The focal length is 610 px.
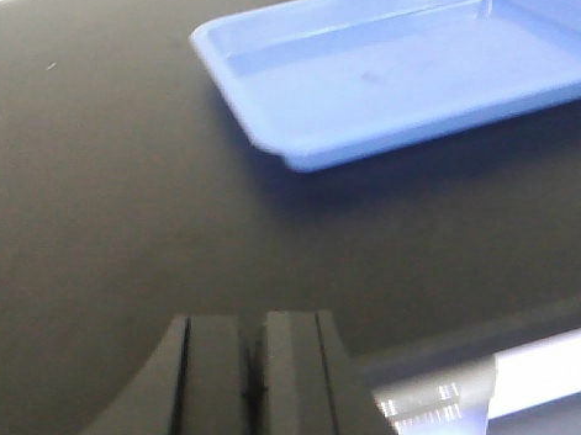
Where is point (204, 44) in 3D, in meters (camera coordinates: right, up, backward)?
(-0.073, 0.147, -0.511)

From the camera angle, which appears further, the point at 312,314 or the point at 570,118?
the point at 570,118

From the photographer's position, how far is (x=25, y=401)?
10.76 inches

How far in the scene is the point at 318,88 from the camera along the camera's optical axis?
48.7cm

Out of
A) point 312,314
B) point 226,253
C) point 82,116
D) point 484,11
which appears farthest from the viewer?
point 484,11

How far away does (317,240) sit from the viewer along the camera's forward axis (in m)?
0.340

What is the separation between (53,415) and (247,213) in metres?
0.155

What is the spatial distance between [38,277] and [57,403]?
9.1cm

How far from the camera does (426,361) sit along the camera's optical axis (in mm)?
279

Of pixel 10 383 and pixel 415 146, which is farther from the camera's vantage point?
pixel 415 146

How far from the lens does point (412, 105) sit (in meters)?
0.449

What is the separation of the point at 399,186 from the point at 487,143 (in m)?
0.071

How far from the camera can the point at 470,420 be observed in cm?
33.3

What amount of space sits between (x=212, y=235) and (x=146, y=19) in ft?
1.355

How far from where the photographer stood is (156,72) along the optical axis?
1.807 feet

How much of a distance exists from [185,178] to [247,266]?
10.3 cm

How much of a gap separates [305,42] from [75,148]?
0.233m

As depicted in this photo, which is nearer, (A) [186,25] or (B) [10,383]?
(B) [10,383]

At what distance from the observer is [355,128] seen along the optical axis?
37.5 centimetres

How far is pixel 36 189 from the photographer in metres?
0.412

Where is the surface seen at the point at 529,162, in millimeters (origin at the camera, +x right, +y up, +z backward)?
(144, 34, -379)

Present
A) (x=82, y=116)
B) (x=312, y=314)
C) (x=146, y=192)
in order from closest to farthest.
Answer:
(x=312, y=314)
(x=146, y=192)
(x=82, y=116)

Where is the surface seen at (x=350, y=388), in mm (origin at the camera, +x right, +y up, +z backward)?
(9, -25, -90)
